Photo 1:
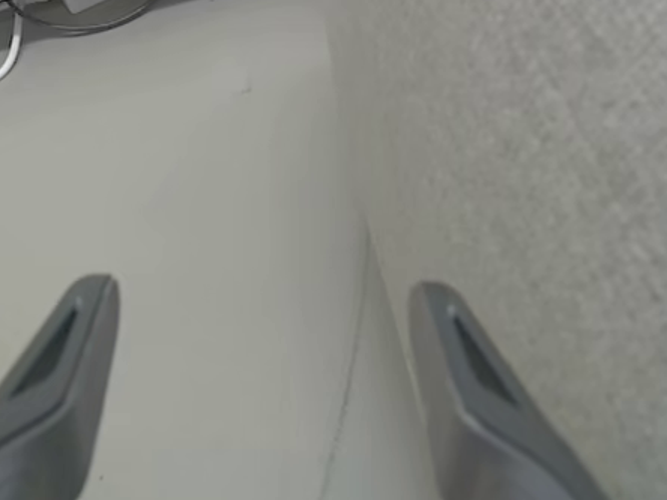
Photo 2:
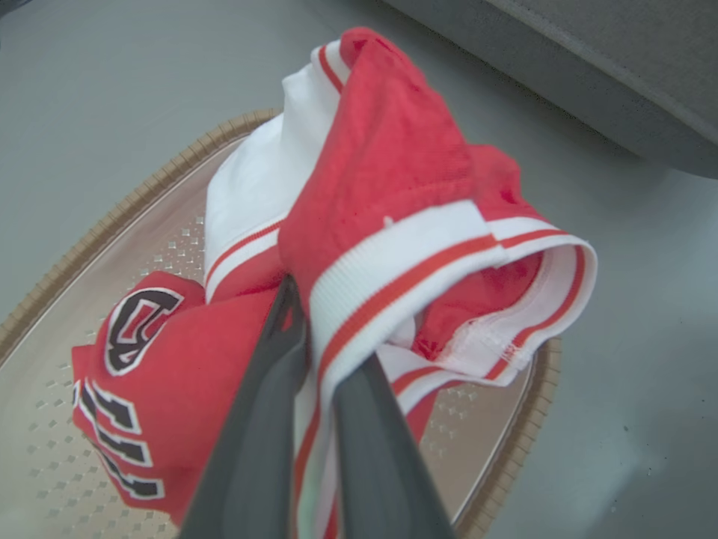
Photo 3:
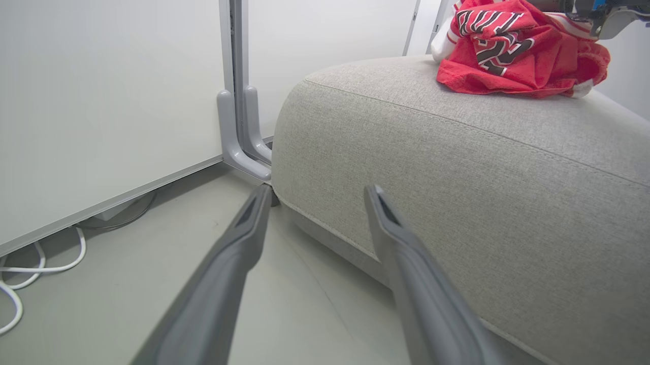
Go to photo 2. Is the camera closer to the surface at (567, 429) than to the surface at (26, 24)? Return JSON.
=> {"estimate": true}
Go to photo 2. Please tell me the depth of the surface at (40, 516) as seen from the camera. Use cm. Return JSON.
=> {"estimate_cm": 17.8}
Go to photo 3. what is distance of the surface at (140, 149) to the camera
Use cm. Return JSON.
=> {"estimate_cm": 47.7}
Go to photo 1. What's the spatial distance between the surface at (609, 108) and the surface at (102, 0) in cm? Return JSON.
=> {"estimate_cm": 65.1}
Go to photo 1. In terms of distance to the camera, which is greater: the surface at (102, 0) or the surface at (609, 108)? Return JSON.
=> {"estimate": "surface at (102, 0)"}
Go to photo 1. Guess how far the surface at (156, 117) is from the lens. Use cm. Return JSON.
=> {"estimate_cm": 58.7}
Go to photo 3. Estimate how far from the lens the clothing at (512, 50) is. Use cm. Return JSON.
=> {"estimate_cm": 28.2}
